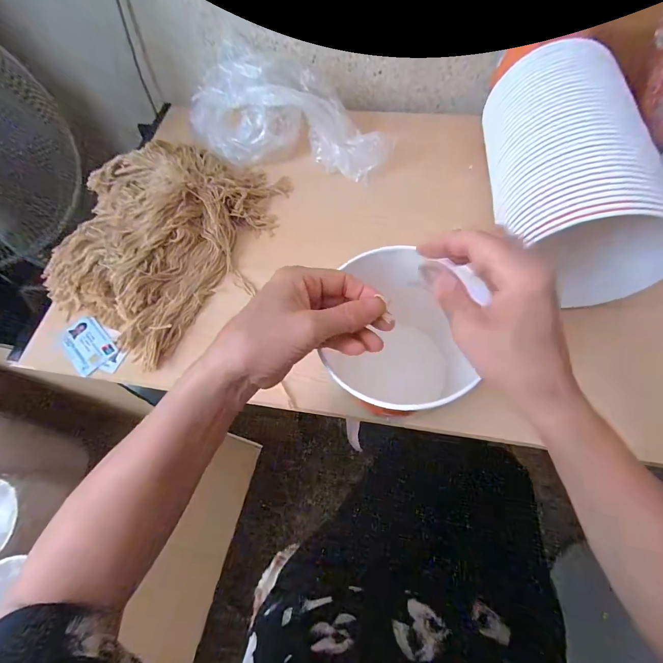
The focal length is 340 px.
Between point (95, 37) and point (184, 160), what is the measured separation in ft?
1.402

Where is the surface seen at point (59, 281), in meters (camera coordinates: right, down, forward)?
(-0.387, -0.071, 0.487)

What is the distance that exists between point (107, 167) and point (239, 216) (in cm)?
23.4

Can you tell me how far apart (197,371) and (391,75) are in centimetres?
68.7

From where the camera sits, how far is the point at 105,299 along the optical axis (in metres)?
0.470

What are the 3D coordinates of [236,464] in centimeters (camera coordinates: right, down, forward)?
(-18.8, 26.3, 67.5)

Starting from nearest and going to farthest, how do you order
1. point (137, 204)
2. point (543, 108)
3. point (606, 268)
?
point (606, 268) < point (543, 108) < point (137, 204)

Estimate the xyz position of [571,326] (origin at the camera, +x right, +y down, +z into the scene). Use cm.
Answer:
(51.6, -1.0, 73.5)

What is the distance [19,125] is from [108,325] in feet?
1.568

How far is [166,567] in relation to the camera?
58.3cm

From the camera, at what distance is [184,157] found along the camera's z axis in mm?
556

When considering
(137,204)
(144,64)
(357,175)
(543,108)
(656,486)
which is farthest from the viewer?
(144,64)

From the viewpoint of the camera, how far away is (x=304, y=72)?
0.562 m

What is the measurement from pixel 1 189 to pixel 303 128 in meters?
0.589

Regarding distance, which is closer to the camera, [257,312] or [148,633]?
[257,312]

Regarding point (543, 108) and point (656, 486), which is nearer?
point (656, 486)

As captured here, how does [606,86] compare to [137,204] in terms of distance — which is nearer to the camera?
[606,86]

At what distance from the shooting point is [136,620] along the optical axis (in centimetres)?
54.3

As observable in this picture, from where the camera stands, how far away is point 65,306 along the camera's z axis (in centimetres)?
49.5

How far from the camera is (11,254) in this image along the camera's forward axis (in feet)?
2.359

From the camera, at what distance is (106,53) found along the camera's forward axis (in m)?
0.722

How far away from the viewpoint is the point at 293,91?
1.868 feet

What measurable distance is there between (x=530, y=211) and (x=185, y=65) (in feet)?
2.352
